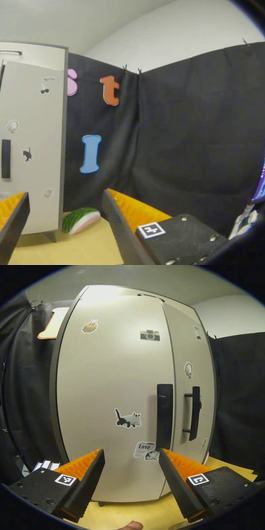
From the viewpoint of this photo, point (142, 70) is 62 inches away.
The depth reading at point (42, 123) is 19 inches.
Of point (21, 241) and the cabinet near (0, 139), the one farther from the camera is point (21, 241).
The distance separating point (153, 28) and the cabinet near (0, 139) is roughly 80 inches.
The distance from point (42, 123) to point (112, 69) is 38 inches.
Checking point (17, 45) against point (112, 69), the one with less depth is point (17, 45).
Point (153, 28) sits 61 inches from the camera.
